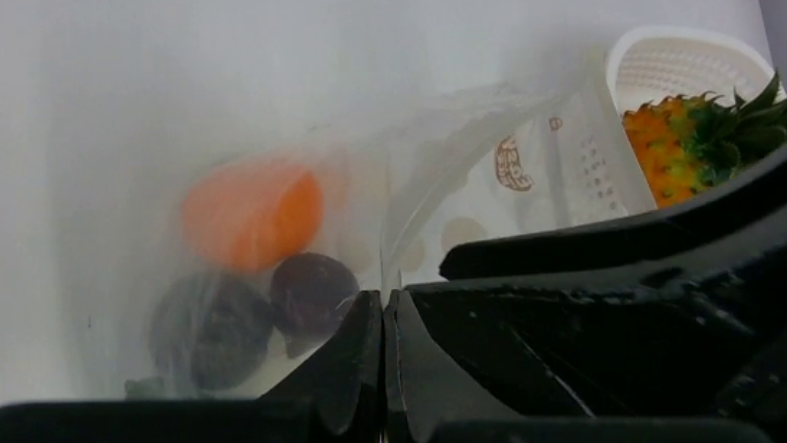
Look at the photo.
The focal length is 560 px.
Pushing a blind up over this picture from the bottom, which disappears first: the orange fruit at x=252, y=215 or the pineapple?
the orange fruit
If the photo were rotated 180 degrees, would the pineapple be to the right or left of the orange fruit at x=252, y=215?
left
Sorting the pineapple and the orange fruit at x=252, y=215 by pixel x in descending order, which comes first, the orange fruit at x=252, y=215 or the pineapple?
the pineapple
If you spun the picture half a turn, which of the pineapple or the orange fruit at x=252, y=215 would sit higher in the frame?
the orange fruit
